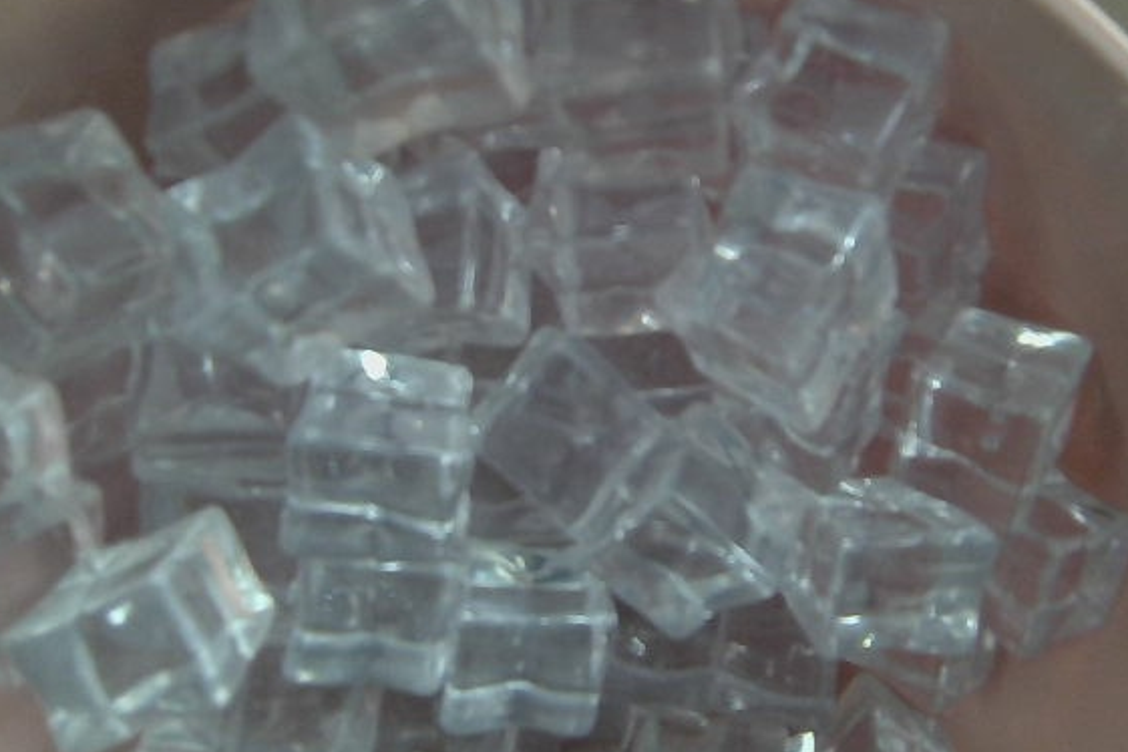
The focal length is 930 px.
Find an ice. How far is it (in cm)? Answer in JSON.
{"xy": [149, 634], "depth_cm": 12.5}
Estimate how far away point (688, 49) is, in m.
0.113
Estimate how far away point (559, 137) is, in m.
0.120
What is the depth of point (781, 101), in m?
0.117
